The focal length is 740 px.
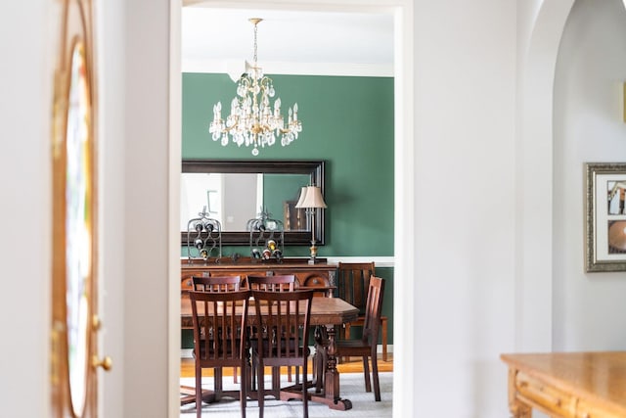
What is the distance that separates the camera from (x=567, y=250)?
12.7 feet

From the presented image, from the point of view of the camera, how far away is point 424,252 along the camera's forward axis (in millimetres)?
3643

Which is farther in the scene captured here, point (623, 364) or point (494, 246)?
point (494, 246)

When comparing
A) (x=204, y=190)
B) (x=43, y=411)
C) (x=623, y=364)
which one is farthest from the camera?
(x=204, y=190)

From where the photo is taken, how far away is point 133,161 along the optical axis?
347 centimetres

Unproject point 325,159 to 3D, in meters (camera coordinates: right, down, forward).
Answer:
(0.13, -0.53, 7.86)

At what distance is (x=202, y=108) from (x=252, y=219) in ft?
4.15

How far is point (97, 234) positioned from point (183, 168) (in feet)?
16.9

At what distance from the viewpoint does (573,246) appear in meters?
3.88

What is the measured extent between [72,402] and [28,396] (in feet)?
1.64

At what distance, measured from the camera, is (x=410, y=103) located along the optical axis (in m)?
3.65

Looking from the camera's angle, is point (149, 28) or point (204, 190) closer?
point (149, 28)

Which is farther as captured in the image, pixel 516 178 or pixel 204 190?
pixel 204 190

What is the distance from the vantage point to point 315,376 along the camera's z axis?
6.14 m

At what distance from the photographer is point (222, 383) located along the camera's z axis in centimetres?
638

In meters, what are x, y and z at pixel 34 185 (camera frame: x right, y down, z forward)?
(-0.62, -0.05, 1.65)

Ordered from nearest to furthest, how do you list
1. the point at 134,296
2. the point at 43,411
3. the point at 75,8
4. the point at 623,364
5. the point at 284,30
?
the point at 43,411 < the point at 75,8 < the point at 623,364 < the point at 134,296 < the point at 284,30

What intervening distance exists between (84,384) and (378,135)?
5957mm

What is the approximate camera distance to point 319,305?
5742 mm

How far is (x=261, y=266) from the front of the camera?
7316 millimetres

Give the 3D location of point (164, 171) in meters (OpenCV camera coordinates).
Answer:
(-0.69, -0.17, 3.48)

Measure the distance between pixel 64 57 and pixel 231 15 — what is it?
164 inches

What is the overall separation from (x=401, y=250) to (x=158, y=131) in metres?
1.30
